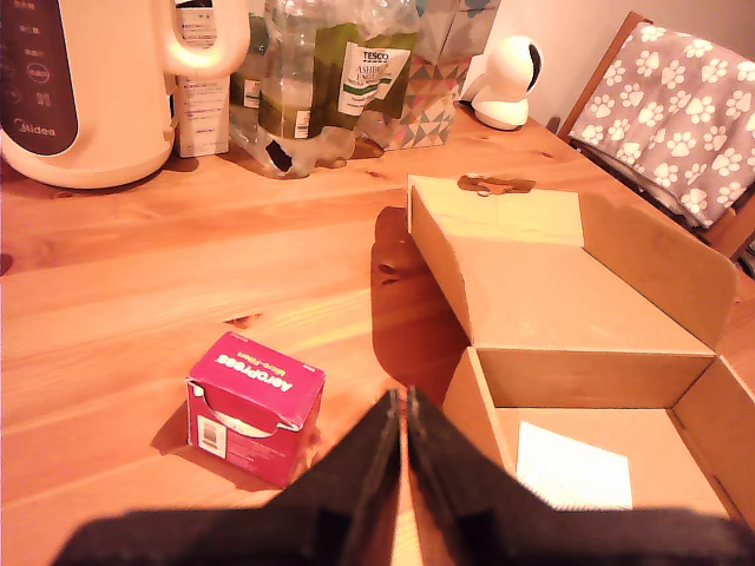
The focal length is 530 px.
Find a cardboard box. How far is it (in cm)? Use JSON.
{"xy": [255, 397], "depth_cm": 28.1}
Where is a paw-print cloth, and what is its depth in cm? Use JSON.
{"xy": [669, 111], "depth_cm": 99.3}
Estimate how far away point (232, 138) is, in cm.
58.2
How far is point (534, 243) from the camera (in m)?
0.55
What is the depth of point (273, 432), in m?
0.29
